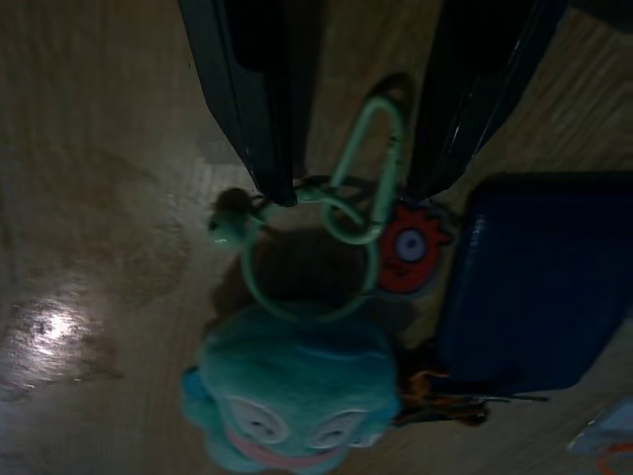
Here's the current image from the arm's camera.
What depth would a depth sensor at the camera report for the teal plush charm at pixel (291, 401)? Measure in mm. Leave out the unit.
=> 113
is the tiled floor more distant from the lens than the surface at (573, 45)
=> Tiled floor not found.
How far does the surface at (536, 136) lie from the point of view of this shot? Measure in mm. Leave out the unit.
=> 109
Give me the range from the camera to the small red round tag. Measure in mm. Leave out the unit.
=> 126
